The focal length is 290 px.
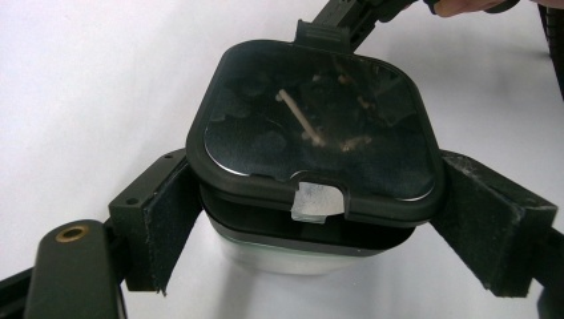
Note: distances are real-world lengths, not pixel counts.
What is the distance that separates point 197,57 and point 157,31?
44mm

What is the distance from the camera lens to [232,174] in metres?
0.074

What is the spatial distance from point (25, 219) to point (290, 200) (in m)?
0.168

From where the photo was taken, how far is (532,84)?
24.8cm

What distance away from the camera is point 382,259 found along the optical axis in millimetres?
169

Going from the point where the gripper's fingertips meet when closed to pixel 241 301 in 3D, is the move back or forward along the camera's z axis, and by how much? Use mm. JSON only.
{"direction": "forward", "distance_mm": 40}

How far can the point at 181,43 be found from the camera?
0.753ft

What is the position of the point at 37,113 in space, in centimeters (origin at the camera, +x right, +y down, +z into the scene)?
(-16.1, -3.0, 18.9)

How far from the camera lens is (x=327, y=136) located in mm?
83

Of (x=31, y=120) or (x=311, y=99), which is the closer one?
(x=311, y=99)

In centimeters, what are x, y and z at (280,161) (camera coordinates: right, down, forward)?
(-0.1, 0.0, 7.8)

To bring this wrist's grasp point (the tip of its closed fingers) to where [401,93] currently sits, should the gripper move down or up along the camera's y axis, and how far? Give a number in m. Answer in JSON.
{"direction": "up", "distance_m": 0.024}

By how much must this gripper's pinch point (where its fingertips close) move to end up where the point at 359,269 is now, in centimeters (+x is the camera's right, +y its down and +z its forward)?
(3.5, 6.1, 5.3)

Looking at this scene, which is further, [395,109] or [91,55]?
[91,55]

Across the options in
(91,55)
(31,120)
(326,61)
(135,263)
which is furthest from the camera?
(91,55)

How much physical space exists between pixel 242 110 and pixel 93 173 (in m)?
0.138

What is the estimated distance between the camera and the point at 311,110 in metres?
0.088

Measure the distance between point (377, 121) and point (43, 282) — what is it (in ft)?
0.289

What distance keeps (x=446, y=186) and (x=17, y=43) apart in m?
0.292

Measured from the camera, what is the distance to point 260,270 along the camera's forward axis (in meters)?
0.158

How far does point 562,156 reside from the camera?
21.8cm

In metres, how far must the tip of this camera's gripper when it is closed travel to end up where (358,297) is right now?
0.093

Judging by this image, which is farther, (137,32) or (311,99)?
(137,32)

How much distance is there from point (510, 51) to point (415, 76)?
0.107 m

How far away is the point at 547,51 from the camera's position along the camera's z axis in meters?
0.268

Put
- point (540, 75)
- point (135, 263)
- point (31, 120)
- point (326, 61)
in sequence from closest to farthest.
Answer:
point (135, 263)
point (326, 61)
point (31, 120)
point (540, 75)

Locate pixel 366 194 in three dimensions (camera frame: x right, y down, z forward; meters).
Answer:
(0.022, 0.009, 0.075)
